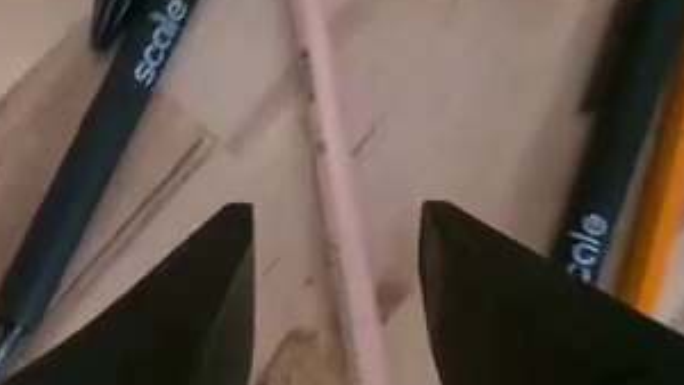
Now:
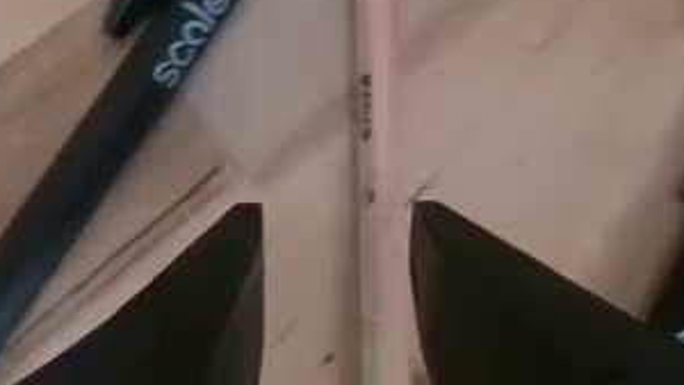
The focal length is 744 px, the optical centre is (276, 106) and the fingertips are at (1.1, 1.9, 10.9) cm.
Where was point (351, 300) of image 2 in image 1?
[320, 232]
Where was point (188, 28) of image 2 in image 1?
[156, 34]
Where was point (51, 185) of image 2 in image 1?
[67, 175]
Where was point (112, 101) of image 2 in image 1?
[104, 103]
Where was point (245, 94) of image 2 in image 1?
[211, 79]
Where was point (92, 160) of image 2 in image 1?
[96, 150]
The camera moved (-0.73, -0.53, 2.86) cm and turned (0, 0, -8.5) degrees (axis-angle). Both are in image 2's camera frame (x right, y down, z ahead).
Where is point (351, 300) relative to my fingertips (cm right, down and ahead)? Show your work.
Match in image 1: (320, 232)
Lens distortion: small
Without the rotation = (320, 232) rotated by (0, 0, 8.5) degrees = (301, 237)
Disparity in y = 237 - 300 = -63 px
Pixels from centre = 237 - 106 = 131 px
Depth = (focal length · move down - pixels from centre · move ahead) / disparity = (744 · (-0.53) - 131 · 2.86) / (-63) = (-394.32 - 374.66) / (-63) = -768.98 / (-63) = 12.2 cm
Right of the camera = (x - centre x) · depth / focal length = (351 - 276) · 12.2 / 744 = 1.2 cm
Down from the camera = (y - centre y) · depth / focal length = (300 - 106) · 12.2 / 744 = 3.2 cm
Offset = (right, down, depth) - fingertips = (1.2, 3.2, 12.2) - (1.1, 1.9, 10.9) = (0.1, 1.3, 1.3) cm
Would the fingertips close on that exact spot? maybe
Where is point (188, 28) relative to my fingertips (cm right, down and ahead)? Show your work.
Match in image 1: (156, 34)
Lens distortion: small
Without the rotation = (156, 34) rotated by (0, 0, 8.5) degrees = (168, 17)
Disparity in x = 168 - 188 = -20 px
Pixels from centre = 168 - 276 = -108 px
Depth = (focal length · move right - pixels from centre · move ahead) / disparity = (744 · (-0.73) - (-108) · 2.86) / (-20) = (-543.12 - (-308.88)) / (-20) = -234.24 / (-20) = 11.7 cm
Right of the camera = (x - centre x) · depth / focal length = (188 - 276) · 11.7 / 744 = -1.4 cm
Down from the camera = (y - centre y) · depth / focal length = (28 - 106) · 11.7 / 744 = -1.2 cm
Offset = (right, down, depth) - fingertips = (-1.4, -1.2, 11.7) - (1.1, 1.9, 10.9) = (-2.5, -3.1, 0.8) cm
Would the fingertips close on that exact spot? no
